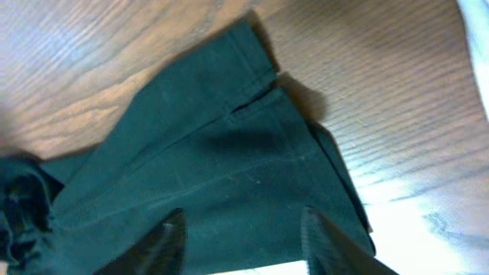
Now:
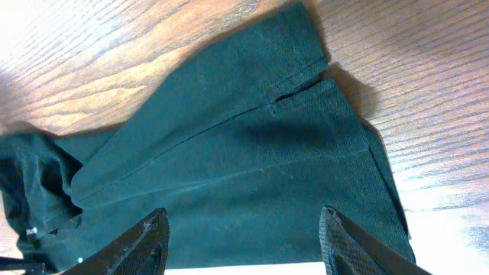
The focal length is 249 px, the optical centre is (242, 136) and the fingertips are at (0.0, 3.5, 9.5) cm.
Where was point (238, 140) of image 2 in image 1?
[201, 151]
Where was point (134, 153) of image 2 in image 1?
[110, 171]
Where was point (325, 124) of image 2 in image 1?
[277, 130]
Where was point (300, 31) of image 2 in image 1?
[248, 47]
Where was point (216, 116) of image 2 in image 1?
[181, 130]
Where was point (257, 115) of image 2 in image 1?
[217, 126]
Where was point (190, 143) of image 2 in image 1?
[160, 158]
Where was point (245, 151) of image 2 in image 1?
[209, 161]
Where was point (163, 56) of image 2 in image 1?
[132, 77]
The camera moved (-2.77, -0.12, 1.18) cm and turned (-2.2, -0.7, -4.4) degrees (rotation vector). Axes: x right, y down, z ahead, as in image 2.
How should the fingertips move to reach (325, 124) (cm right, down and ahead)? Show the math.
Same point in image 1: (277, 130)
Lens distortion: small
Without the rotation = (277, 130) rotated by (2.2, 0.7, 4.4) degrees = (281, 123)
Shift in x = 281 - 325 = -44 px
Pixels from centre = 281 - 242 = 39 px
Depth = (focal length × move right - pixels from centre × move ahead) / shift = (249 × (-2.77) - 39 × 1.18) / (-44) = (-689.73 - 46.02) / (-44) = -735.75 / (-44) = 16.7 cm
Right of the camera = (x - centre x) × depth / focal length = (325 - 242) × 16.7 / 249 = 5.6 cm
Down from the camera = (y - centre y) × depth / focal length = (124 - 136) × 16.7 / 249 = -0.8 cm
Offset = (right, down, depth) - fingertips = (5.6, -0.8, 16.7) - (0.0, 3.5, 9.5) = (5.6, -4.3, 7.2) cm
If I closed now, would that point be between the fingertips? no
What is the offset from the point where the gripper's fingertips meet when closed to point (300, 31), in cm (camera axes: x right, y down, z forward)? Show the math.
Same point in image 1: (248, 47)
Lens distortion: small
Without the rotation = (248, 47) rotated by (2.2, 0.7, 4.4) degrees = (258, 37)
Shift in x = 258 - 300 = -42 px
Pixels from centre = 258 - 242 = 16 px
Depth = (focal length × move right - pixels from centre × move ahead) / shift = (249 × (-2.77) - 16 × 1.18) / (-42) = (-689.73 - 18.88) / (-42) = -708.61 / (-42) = 16.9 cm
Right of the camera = (x - centre x) × depth / focal length = (300 - 242) × 16.9 / 249 = 3.9 cm
Down from the camera = (y - centre y) × depth / focal length = (31 - 136) × 16.9 / 249 = -7.1 cm
Offset = (right, down, depth) - fingertips = (3.9, -7.1, 16.9) - (0.0, 3.5, 9.5) = (3.9, -10.6, 7.4) cm
If I closed now, would that point be between the fingertips? no
